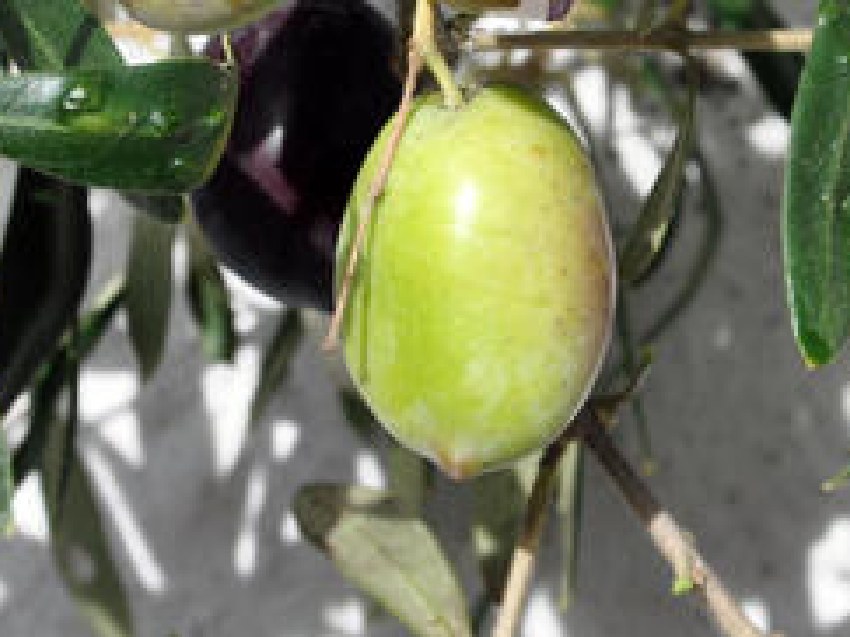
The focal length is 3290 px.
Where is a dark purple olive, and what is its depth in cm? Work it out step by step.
Pixel: (299, 141)
Endpoints: (260, 288), (337, 1)
Apparent size = √((337 − 260)² + (288 − 1)²) = 297 px
Real size ≈ 2.4 cm
Depth = focal length × real size / apparent size = 3290 × 2.4 / 297 = 26.6 cm
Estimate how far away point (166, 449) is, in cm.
34.9
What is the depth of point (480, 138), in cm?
21.4
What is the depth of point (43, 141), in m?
0.212
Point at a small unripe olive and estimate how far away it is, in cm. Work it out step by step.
Pixel: (480, 281)
Endpoints: (463, 477), (491, 89)
Apparent size = √((491 − 463)² + (477 − 89)²) = 389 px
Real size ≈ 2.5 cm
Depth = focal length × real size / apparent size = 3290 × 2.5 / 389 = 21.1 cm
